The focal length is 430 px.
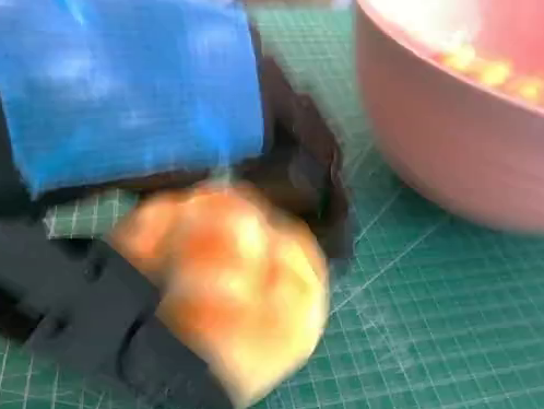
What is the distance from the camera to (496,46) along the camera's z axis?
28.9 cm

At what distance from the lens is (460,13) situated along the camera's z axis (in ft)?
0.916

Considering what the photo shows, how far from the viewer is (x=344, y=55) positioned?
13.45 inches

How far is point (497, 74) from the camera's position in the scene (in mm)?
249

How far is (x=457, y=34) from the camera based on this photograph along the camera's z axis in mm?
283

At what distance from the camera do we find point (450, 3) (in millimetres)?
274

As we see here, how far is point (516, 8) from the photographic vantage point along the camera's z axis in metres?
0.280

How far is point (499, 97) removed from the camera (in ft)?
0.487

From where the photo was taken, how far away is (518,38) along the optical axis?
0.285 meters
